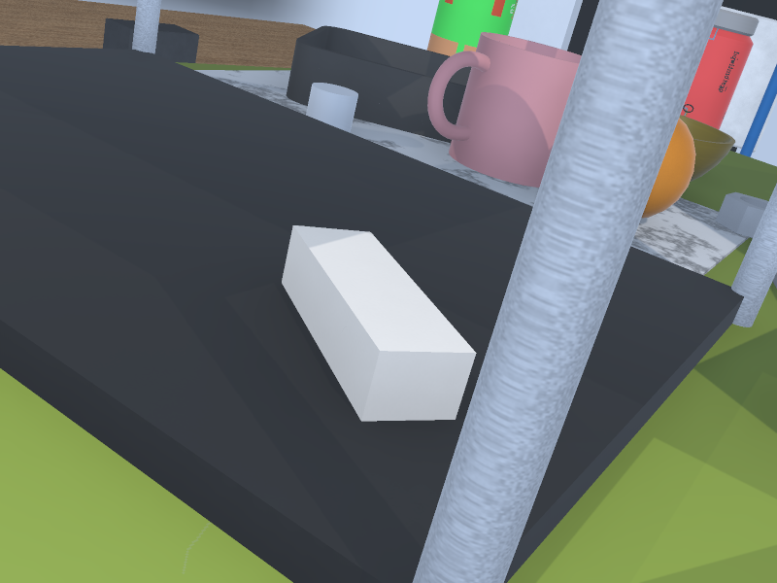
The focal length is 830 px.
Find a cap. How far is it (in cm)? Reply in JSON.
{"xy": [332, 105], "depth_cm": 55.1}
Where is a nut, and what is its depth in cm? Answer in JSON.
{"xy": [741, 213], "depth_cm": 57.0}
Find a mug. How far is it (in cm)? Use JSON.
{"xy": [506, 106], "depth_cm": 53.9}
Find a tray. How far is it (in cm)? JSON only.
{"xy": [374, 81], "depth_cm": 60.8}
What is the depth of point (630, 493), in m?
0.250
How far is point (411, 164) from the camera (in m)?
0.485
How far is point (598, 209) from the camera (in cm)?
12.1
